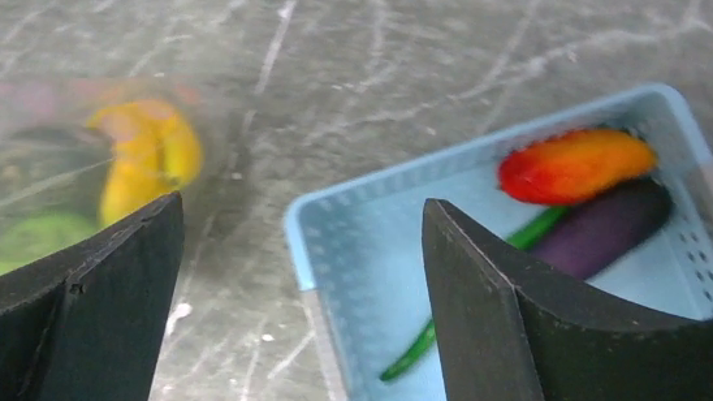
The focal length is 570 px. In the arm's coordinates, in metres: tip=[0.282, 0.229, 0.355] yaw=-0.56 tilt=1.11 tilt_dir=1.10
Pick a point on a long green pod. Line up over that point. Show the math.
Long green pod: pixel (423, 343)
Spot straight below the gripper: (388, 251)
Gap right in the picture ≈ 0.028 m
Gap up in the picture ≈ -0.072 m
Picture right, in the arm's axes = (cos(yaw), sin(yaw)) = (cos(-0.56), sin(-0.56)) = (0.847, -0.531)
Picture up, in the arm's axes = (-sin(yaw), cos(yaw)) = (0.531, 0.847)
Move = gap right * picture right + gap up * picture up = 0.028 * (0.847, -0.531) + (-0.072) * (0.531, 0.847) = (-0.015, -0.076) m
New position = tip + move = (0.282, 0.229) + (-0.015, -0.076) = (0.267, 0.153) m
Distance to move = sqrt((-0.015)^2 + (-0.076)^2) = 0.077 m
Lined up to begin with (within 0.02 m)? 0.077 >= 0.02, so no
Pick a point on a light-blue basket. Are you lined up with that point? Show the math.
Light-blue basket: pixel (692, 274)
Spot straight below the gripper: (388, 251)
Gap right in the picture ≈ 0.233 m
Gap up in the picture ≈ -0.018 m
Picture right, in the arm's axes = (cos(yaw), sin(yaw)) = (cos(-0.56), sin(-0.56)) = (0.847, -0.531)
Picture up, in the arm's axes = (-sin(yaw), cos(yaw)) = (0.531, 0.847)
Move = gap right * picture right + gap up * picture up = 0.233 * (0.847, -0.531) + (-0.018) * (0.531, 0.847) = (0.188, -0.139) m
New position = tip + move = (0.282, 0.229) + (0.188, -0.139) = (0.470, 0.090) m
Distance to move = sqrt(0.188^2 + (-0.139)^2) = 0.234 m
Lined up (within 0.02 m)? 0.234 >= 0.02, so no
